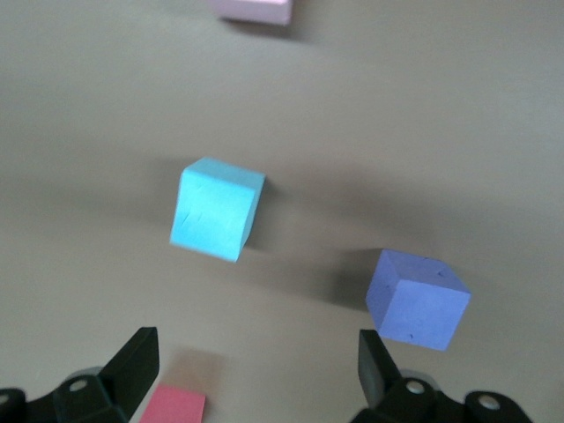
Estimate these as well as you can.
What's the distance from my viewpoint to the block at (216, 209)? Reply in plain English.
Close to 0.274 m.
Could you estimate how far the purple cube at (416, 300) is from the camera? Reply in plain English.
It's roughly 0.280 m from the lens.
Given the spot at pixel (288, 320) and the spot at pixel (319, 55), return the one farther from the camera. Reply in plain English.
The farther one is the spot at pixel (288, 320).
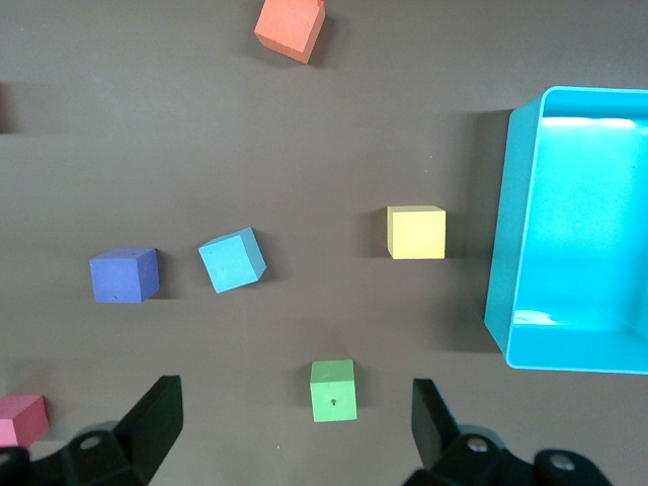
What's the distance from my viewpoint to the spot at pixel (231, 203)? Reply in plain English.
Close to 0.540 m.
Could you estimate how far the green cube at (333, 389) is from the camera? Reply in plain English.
It's roughly 0.530 m from the lens.
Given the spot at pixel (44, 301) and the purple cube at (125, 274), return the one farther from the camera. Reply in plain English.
The farther one is the spot at pixel (44, 301).
